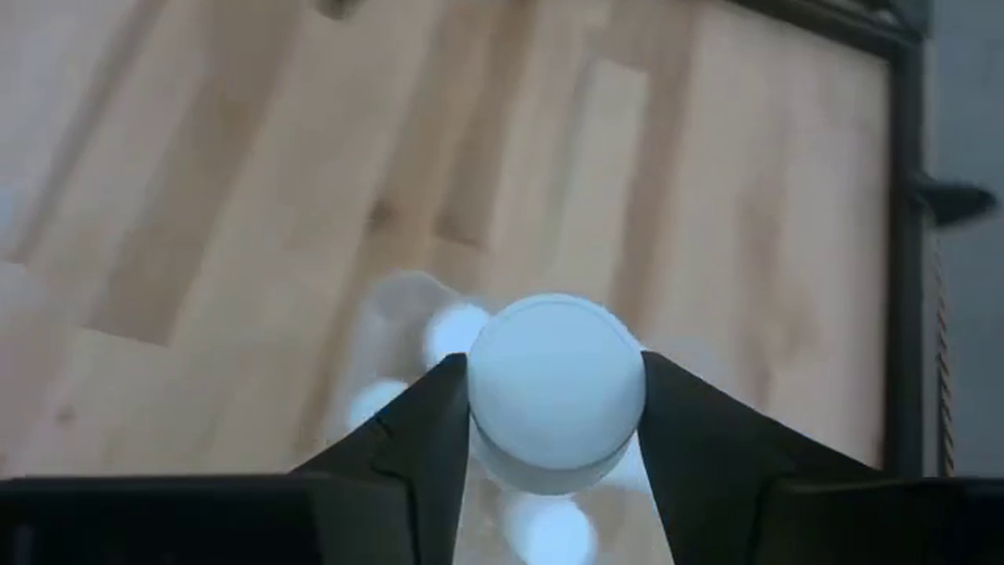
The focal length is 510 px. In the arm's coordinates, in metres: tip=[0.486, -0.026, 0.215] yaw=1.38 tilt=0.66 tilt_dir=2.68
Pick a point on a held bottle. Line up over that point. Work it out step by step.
Held bottle: pixel (556, 390)
Where the gripper would land: (552, 372)
Gap right in the picture: about -0.003 m
Gap up in the picture: about -0.005 m
Picture right, in the arm's axes = (cos(yaw), sin(yaw)) = (cos(1.38), sin(1.38)) = (0.190, 0.982)
Picture up, in the arm's axes = (-sin(yaw), cos(yaw)) = (-0.982, 0.190)
Move = gap right * picture right + gap up * picture up = -0.003 * (0.190, 0.982) + (-0.005) * (-0.982, 0.190) = (0.004, -0.004) m
Target = tip + move = (0.486, -0.026) + (0.004, -0.004) = (0.490, -0.030) m
Distance to move = sqrt(0.004^2 + (-0.004)^2) = 0.006 m
Lined up already (within 0.02 m)? 0.006 < 0.02, so yes
